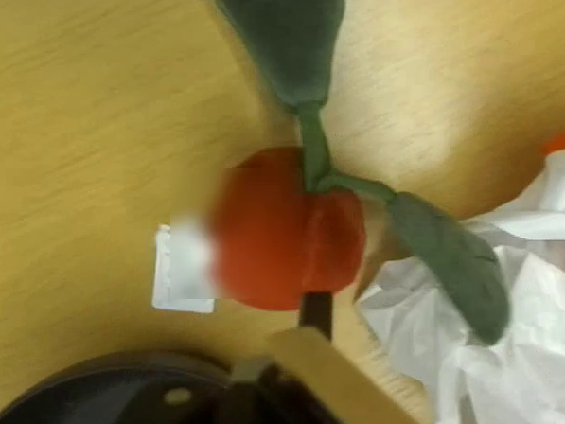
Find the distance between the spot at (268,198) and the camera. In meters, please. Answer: 0.336
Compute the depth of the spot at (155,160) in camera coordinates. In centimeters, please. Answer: 36.5
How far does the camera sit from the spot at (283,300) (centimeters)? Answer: 33.7
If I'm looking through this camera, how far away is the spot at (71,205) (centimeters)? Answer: 36.8
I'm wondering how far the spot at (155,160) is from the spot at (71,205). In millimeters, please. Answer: 49
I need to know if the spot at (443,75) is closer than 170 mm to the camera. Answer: nope
